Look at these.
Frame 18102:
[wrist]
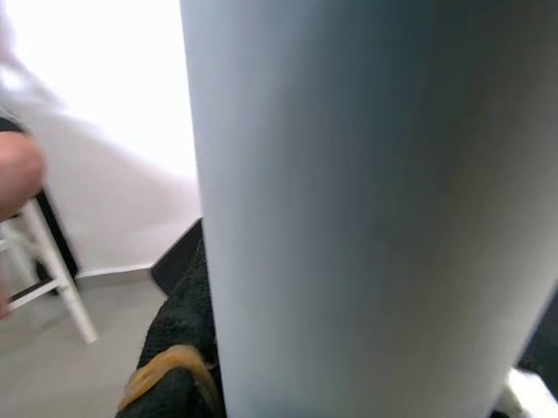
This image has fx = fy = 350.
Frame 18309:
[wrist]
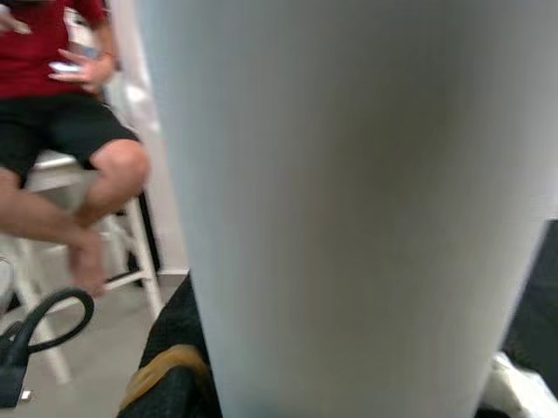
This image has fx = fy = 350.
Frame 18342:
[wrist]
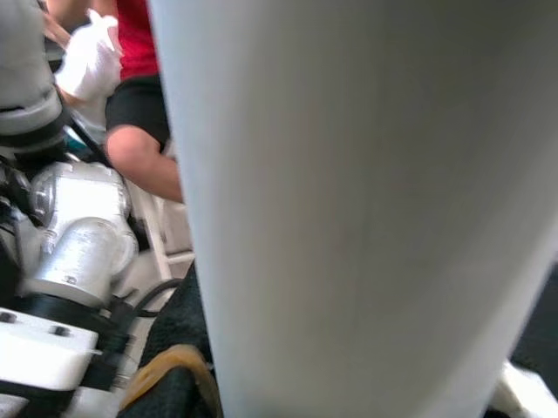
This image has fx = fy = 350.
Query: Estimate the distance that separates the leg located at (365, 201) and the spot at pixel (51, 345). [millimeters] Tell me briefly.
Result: 205 millimeters or so.
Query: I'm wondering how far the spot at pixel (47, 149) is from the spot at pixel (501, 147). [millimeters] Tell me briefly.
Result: Roughly 364 millimeters.
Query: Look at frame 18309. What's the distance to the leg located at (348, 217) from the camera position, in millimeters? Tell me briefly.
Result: 38 millimeters or so.
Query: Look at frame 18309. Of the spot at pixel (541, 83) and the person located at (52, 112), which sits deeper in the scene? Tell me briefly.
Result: The person located at (52, 112) lies farther out.
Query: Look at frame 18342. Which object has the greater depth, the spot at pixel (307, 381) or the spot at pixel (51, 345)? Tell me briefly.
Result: The spot at pixel (51, 345), I'd say.
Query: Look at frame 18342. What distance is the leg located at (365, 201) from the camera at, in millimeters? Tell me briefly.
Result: 42 millimeters, roughly.
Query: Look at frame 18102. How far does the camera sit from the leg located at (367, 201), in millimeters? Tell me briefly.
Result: I'd say 43 millimeters.
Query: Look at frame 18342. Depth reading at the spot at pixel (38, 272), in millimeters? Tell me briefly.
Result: 222 millimeters from the camera.
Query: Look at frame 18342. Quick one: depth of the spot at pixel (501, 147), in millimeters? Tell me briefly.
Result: Roughly 39 millimeters.
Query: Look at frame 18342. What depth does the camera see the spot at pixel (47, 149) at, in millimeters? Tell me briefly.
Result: That's 314 millimeters.
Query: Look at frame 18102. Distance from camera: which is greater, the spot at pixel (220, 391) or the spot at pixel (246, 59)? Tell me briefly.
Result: The spot at pixel (220, 391) sits farther back.
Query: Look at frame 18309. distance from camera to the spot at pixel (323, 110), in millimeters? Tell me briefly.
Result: About 34 millimeters from the camera.
